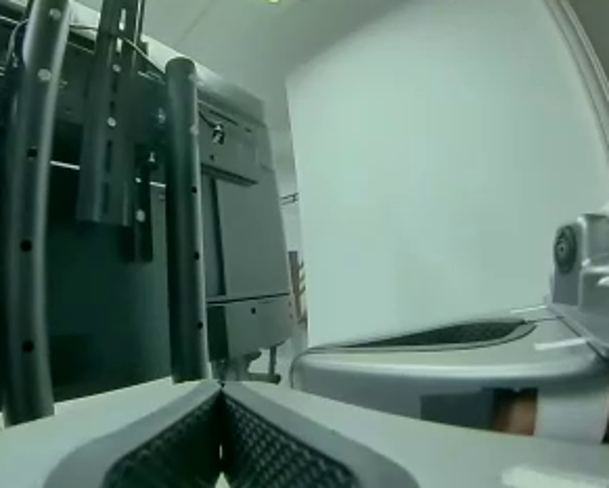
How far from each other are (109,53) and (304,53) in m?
1.679

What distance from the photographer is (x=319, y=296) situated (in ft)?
5.453

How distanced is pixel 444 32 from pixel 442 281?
1.059 meters

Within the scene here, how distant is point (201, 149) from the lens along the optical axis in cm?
49.4

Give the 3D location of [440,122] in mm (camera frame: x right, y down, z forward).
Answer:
(586, -494, 1297)

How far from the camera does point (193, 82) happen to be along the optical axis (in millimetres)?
420

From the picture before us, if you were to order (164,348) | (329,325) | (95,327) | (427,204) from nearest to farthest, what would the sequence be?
(95,327), (164,348), (427,204), (329,325)

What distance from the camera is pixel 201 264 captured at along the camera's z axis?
39.3 centimetres

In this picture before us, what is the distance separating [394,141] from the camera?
1.427 meters

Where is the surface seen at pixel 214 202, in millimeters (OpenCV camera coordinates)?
(-161, -77, 557)

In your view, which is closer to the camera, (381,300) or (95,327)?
(95,327)

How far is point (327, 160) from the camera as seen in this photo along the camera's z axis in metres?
1.656

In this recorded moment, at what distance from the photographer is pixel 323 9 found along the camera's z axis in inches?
64.98

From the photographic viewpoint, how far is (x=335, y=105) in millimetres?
1625

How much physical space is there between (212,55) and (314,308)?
196.6 centimetres

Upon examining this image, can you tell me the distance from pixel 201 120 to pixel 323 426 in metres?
0.529

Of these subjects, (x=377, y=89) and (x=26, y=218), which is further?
(x=377, y=89)

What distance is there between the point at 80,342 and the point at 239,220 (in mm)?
386

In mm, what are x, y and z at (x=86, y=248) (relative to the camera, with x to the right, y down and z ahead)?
(-271, 7, 337)

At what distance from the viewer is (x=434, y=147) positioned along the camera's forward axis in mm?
1316

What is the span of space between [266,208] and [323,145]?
1048 millimetres

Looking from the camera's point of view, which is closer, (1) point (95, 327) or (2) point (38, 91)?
(2) point (38, 91)

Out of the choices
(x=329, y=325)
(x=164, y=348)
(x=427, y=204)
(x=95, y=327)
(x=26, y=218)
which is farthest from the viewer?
(x=329, y=325)
